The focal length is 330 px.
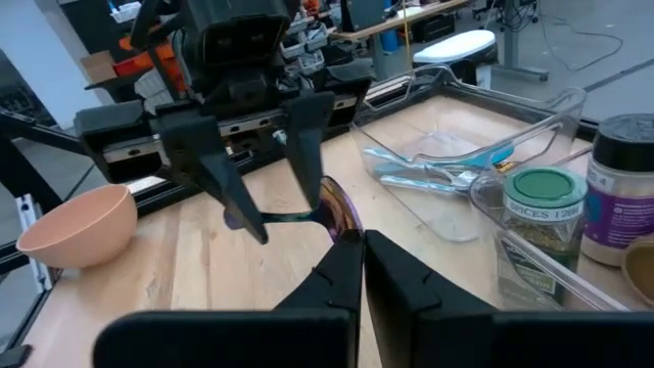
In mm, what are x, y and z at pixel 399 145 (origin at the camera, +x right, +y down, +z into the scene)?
(113, -65, 531)

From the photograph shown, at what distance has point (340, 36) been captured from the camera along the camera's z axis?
84.52 inches

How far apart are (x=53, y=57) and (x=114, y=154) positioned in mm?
5398

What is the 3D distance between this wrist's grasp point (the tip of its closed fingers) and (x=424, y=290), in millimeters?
45

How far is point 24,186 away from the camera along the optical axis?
1.637 ft

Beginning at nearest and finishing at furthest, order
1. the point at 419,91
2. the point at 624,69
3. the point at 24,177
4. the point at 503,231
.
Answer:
1. the point at 503,231
2. the point at 24,177
3. the point at 419,91
4. the point at 624,69

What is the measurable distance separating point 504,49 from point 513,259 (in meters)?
3.29

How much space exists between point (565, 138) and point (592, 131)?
0.18 metres

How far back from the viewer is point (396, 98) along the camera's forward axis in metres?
0.65

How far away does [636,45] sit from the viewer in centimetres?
259.3

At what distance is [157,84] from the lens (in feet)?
8.03

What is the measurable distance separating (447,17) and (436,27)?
175 mm

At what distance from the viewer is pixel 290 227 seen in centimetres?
43.1

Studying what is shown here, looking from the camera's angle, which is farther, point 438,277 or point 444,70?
point 444,70

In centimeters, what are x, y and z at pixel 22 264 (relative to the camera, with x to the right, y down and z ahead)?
(-51.0, 13.1, 54.6)

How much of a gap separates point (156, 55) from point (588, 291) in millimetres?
2707

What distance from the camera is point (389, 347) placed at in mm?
75

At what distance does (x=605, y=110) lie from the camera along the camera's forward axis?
1965 millimetres

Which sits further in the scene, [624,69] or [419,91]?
[624,69]

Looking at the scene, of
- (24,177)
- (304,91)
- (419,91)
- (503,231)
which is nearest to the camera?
(503,231)

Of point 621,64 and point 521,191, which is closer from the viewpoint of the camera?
point 521,191

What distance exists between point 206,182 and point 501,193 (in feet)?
0.63

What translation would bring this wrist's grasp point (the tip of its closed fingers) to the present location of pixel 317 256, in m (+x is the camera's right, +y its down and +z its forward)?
(-0.023, 0.060, 0.263)

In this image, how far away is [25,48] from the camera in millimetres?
4010

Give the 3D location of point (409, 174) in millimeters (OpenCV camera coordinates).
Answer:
(107, -15, 438)

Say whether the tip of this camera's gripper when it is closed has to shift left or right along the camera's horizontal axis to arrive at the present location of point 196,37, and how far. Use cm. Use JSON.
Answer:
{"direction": "left", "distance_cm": 8.0}

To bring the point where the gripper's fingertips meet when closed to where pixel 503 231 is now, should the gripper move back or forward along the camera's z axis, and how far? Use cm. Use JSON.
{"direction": "forward", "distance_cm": 8.7}
